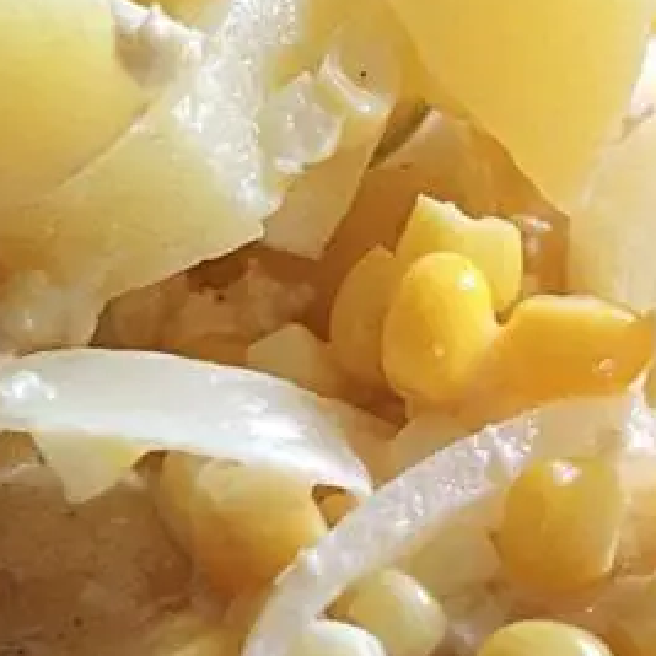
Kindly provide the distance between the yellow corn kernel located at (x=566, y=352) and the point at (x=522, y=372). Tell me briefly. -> 0.003 m or so.
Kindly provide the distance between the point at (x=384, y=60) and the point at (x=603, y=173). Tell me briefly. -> ~0.016 m
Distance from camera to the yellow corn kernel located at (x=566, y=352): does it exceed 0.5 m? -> no
